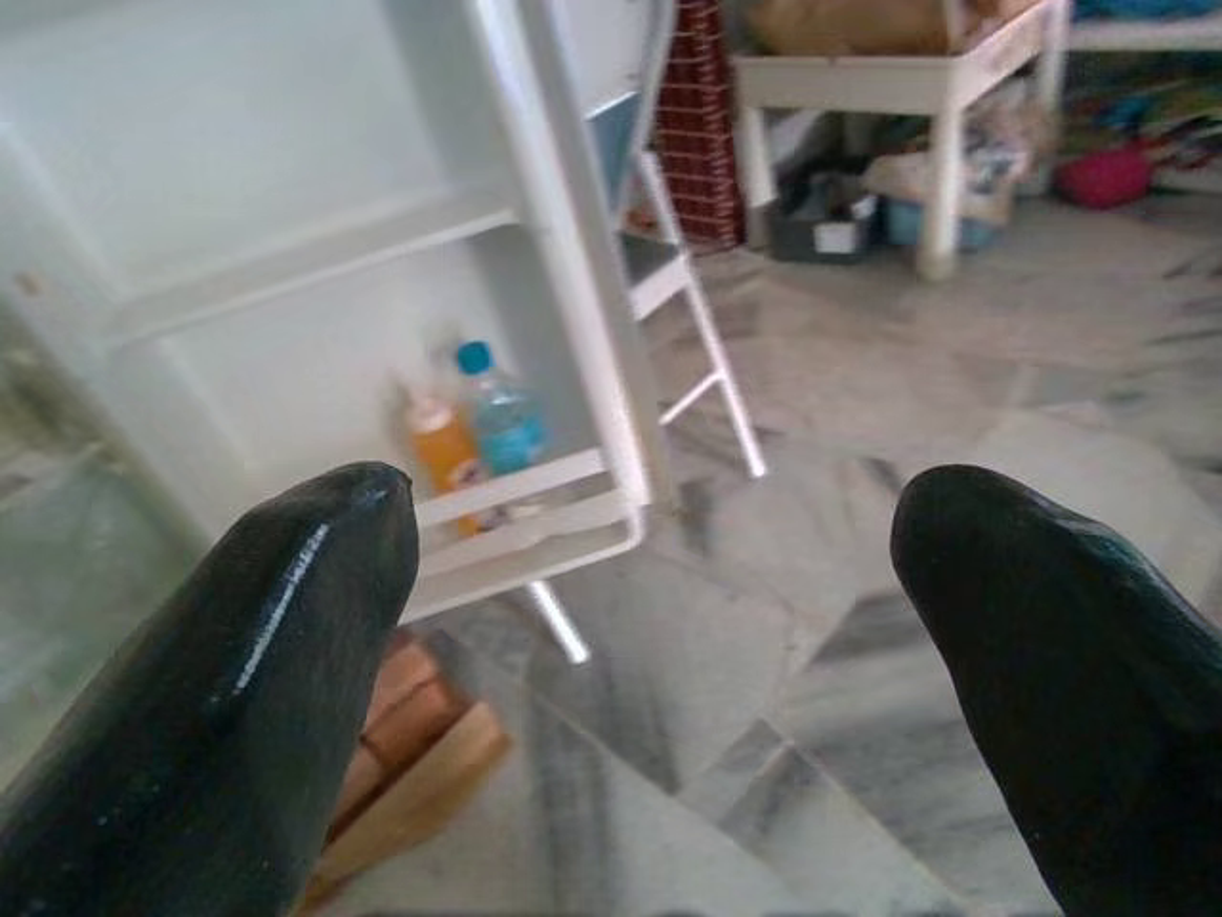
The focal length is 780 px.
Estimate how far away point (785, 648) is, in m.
0.94
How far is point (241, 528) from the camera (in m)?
0.07
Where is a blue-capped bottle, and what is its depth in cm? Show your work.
Location: (503, 409)
Endpoints: (479, 340), (522, 469)
Apparent size = √((522 - 479)² + (469 - 340)²) = 136 px
Actual size ≈ 11.4 cm
Distance from the camera = focal length × actual size / apparent size = 780 × 11.4 / 136 = 65.4 cm
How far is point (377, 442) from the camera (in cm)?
66.6
